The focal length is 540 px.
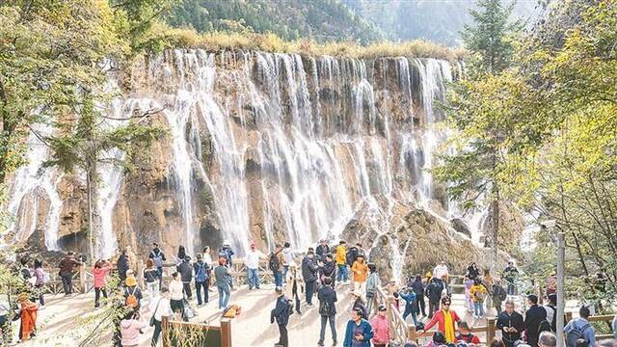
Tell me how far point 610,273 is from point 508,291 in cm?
538

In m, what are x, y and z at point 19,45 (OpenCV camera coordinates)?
(-5.91, -2.62, 11.09)

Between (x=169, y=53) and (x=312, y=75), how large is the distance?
9.53 metres

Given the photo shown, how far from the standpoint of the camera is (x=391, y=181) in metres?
36.8

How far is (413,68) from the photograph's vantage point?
128 ft

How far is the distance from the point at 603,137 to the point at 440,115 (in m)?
31.6

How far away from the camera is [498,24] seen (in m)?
21.8

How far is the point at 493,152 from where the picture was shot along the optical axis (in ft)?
60.0

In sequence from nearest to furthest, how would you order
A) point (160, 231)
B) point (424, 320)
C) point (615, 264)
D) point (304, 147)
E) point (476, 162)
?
point (615, 264) → point (424, 320) → point (476, 162) → point (160, 231) → point (304, 147)

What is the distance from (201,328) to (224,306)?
404cm

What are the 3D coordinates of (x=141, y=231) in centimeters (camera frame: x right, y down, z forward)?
(-833, 290, 2695)

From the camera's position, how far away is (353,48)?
3825 centimetres

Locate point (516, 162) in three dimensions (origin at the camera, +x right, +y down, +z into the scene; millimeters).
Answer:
(3658, -195, 9531)

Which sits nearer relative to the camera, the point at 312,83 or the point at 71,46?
the point at 71,46

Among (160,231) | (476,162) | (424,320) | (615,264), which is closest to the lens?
(615,264)

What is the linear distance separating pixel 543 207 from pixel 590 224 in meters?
1.27

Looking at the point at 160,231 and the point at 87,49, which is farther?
the point at 160,231

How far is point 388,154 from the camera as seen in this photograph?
123ft

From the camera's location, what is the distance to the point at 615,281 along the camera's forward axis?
11.0 metres

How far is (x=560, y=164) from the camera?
1270 cm

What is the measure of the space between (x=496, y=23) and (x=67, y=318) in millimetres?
18661

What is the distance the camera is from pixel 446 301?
956 cm

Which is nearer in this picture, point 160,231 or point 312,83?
point 160,231
